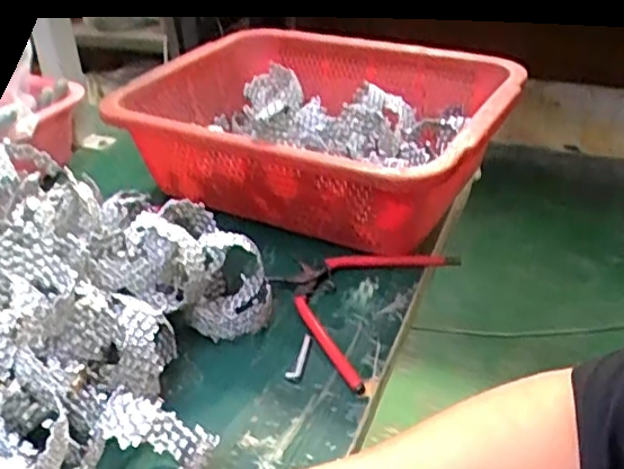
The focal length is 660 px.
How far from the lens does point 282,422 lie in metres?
0.411

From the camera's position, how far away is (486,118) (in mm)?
507

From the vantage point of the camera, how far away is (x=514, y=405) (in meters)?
0.340

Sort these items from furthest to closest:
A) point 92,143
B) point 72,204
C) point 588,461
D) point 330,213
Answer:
point 92,143 → point 330,213 → point 72,204 → point 588,461

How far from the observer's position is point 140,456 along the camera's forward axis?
1.282ft

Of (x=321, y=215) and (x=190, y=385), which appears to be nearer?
(x=190, y=385)

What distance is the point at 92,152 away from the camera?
735mm

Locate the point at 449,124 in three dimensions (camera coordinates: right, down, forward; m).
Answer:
(0.125, -0.099, 0.601)

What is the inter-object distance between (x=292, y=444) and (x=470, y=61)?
0.380 metres

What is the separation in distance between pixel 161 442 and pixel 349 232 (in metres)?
0.221

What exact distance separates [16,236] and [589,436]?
1.165 ft

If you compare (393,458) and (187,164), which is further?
(187,164)

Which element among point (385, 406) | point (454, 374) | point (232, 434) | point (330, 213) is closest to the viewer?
point (232, 434)

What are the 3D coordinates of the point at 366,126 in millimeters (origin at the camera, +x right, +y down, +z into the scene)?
(43, -86, 528)

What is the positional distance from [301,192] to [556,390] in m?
0.247

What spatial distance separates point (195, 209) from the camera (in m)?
0.497

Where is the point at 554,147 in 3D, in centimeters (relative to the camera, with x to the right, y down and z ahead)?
(70.9, -25.5, 194.1)

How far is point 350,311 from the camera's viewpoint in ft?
1.611

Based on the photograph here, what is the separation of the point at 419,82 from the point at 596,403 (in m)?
0.397

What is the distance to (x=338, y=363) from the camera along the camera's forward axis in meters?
0.441

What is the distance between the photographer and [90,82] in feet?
6.659

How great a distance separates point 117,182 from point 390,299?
0.354 m

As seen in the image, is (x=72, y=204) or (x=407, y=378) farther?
(x=407, y=378)
